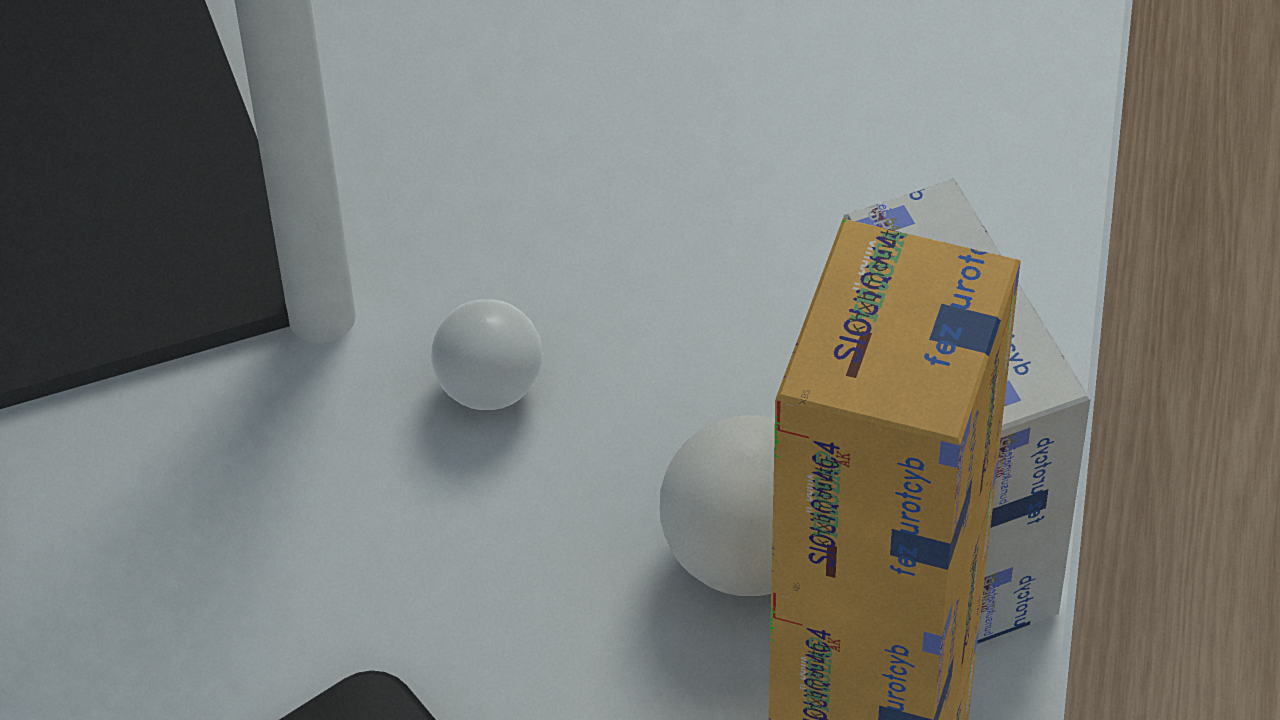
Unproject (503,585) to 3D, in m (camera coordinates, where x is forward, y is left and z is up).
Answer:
(0.796, 0.033, -0.054)

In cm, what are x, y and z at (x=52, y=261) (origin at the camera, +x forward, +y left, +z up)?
(85.2, 15.2, 2.5)

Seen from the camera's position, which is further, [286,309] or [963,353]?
[286,309]

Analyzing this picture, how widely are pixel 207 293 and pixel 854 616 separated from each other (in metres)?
0.246

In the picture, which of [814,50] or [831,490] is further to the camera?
[814,50]

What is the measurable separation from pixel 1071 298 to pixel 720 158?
0.102 metres

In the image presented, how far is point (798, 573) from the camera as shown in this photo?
2.164 feet

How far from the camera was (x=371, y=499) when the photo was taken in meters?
0.812

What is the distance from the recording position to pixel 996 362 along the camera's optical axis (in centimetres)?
63.7

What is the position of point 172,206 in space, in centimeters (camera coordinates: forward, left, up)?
(86.3, 12.2, 4.0)

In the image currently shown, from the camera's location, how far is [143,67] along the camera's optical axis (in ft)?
2.929

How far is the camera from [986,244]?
2.443ft

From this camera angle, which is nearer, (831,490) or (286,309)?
(831,490)

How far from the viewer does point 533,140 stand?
0.882 meters

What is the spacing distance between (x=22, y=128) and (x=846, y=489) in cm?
33.3

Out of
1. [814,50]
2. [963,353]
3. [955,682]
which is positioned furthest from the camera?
[814,50]

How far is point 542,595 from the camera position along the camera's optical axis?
0.794 m

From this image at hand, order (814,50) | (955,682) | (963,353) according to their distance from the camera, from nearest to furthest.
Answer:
(963,353) → (955,682) → (814,50)

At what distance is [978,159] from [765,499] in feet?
0.507

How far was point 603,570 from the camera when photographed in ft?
2.617

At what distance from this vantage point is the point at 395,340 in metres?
0.842

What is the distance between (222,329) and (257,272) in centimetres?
2.0

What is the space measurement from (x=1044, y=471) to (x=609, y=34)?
0.747 feet
